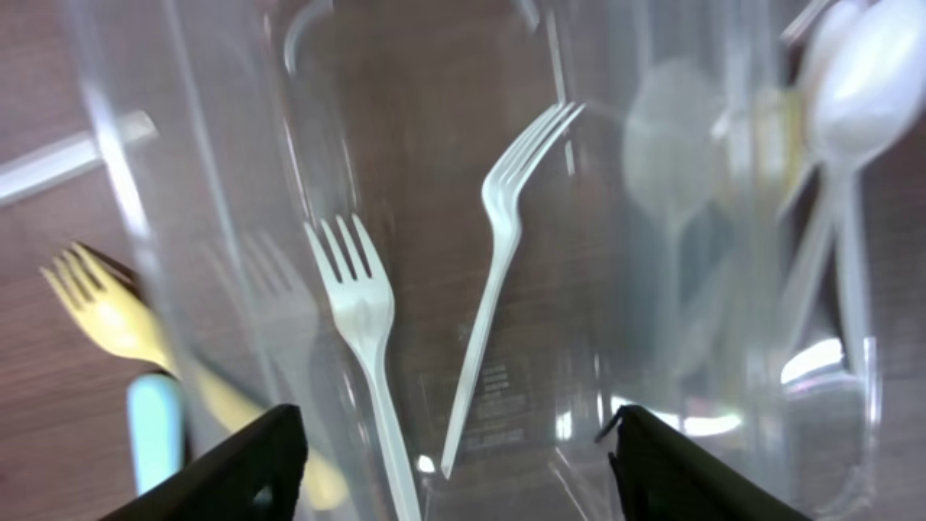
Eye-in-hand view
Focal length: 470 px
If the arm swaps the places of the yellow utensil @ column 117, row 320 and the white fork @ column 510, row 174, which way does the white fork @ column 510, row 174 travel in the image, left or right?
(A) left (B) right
A
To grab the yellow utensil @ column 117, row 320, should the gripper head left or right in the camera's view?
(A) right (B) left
B
